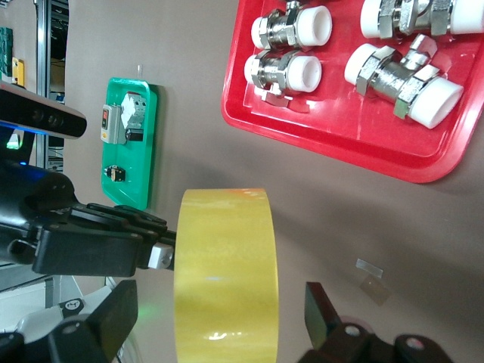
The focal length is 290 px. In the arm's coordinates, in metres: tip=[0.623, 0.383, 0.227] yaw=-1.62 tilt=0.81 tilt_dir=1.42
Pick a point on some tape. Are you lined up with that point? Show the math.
Tape: pixel (225, 265)
Going straight down, the gripper lands at: (224, 289)
Error right in the picture ≈ 0.005 m
Error up in the picture ≈ 0.015 m
Picture right, in the arm's axes = (cos(yaw), sin(yaw)) = (cos(-1.62), sin(-1.62)) = (-0.049, -0.999)
Picture up, in the arm's axes = (-sin(yaw), cos(yaw)) = (0.999, -0.049)
Move = error right * picture right + error up * picture up = 0.005 * (-0.049, -0.999) + 0.015 * (0.999, -0.049) = (0.015, -0.006) m
Target = tip + move = (0.623, 0.383) + (0.015, -0.006) = (0.638, 0.377) m
Distance to move = sqrt(0.015^2 + (-0.006)^2) = 0.016 m
Lined up (within 0.02 m)? 0.016 < 0.02, so yes
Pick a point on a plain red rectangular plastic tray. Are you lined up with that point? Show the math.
Plain red rectangular plastic tray: pixel (346, 126)
Going straight down, the gripper lands at: (224, 289)
Error right in the picture ≈ -0.041 m (measured in the arm's xy plane; from this camera angle, the point appears right of the landing spot)
Error up in the picture ≈ 0.116 m
Picture right, in the arm's axes = (cos(yaw), sin(yaw)) = (cos(-1.62), sin(-1.62)) = (-0.049, -0.999)
Picture up, in the arm's axes = (-sin(yaw), cos(yaw)) = (0.999, -0.049)
Move = error right * picture right + error up * picture up = -0.041 * (-0.049, -0.999) + 0.116 * (0.999, -0.049) = (0.118, 0.035) m
Target = tip + move = (0.623, 0.383) + (0.118, 0.035) = (0.741, 0.418) m
Distance to move = sqrt(0.118^2 + 0.035^2) = 0.123 m
Lined up (within 0.02 m)? 0.123 >= 0.02, so no
